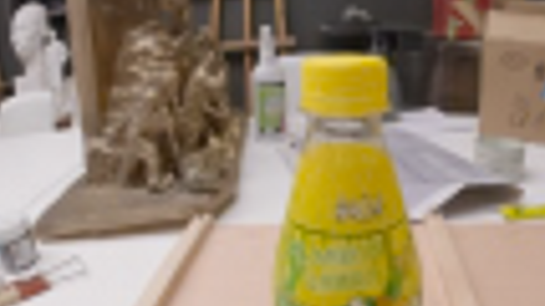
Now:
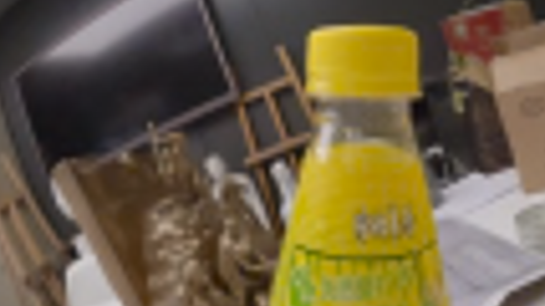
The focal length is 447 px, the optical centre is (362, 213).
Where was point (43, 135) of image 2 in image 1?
out of view
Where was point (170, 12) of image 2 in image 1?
out of view
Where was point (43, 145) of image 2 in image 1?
out of view
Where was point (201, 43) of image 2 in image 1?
out of view
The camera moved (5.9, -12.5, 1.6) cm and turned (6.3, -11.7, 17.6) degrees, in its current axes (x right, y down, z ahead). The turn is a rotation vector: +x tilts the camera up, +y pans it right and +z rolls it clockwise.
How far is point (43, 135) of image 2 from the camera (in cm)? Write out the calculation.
Match in image 1: out of view, so can't triangulate
Depth ≈ 237.9 cm
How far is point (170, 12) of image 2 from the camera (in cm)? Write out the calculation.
Match in image 1: out of view, so can't triangulate
Depth ≈ 220.5 cm
